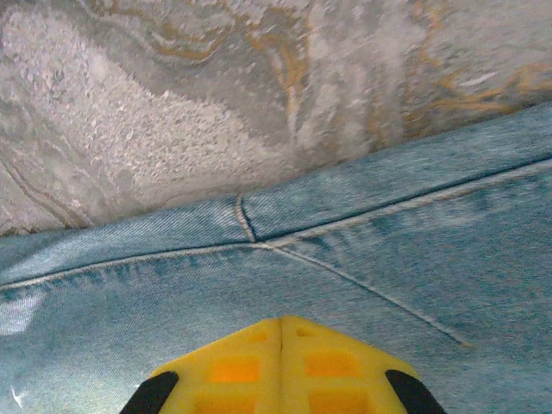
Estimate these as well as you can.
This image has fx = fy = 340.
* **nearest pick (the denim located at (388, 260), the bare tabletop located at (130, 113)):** The denim
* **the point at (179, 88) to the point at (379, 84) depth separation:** 2.7 cm
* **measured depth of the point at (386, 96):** 11.9 cm
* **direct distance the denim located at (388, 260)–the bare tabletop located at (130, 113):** 13.3 cm
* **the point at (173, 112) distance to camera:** 15.0 cm
